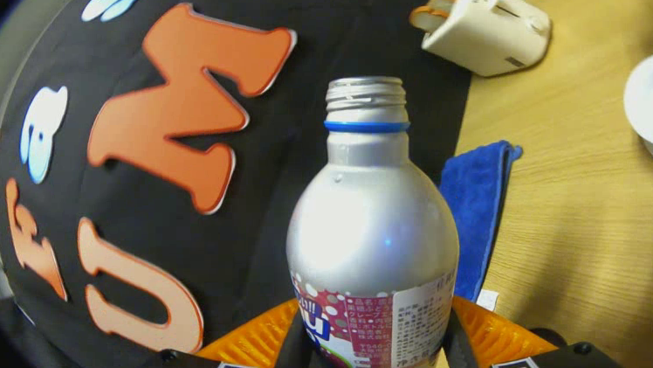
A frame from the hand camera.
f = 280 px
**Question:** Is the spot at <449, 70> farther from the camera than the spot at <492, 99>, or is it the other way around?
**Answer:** The spot at <449, 70>

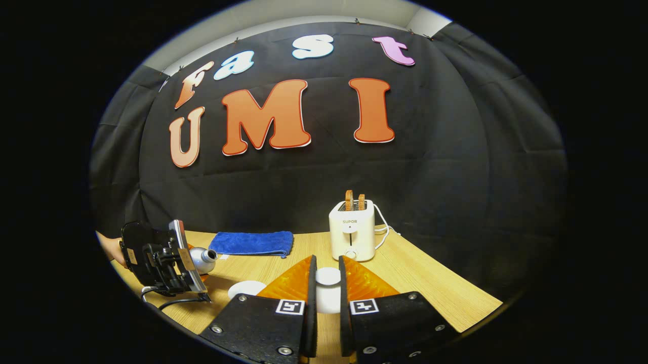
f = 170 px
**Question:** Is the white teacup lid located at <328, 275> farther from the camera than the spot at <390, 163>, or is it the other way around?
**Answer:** The spot at <390, 163>

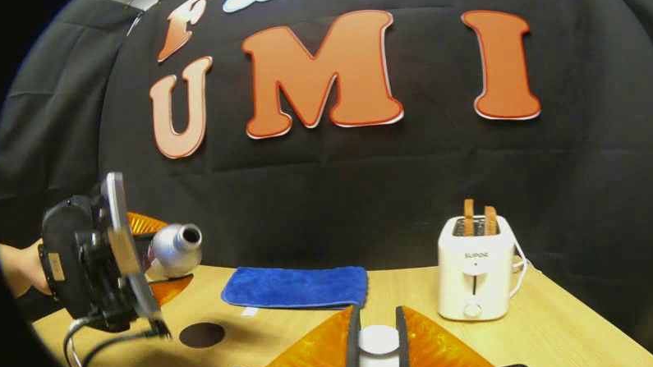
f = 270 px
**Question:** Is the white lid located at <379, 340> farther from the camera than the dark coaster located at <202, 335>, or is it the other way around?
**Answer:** The dark coaster

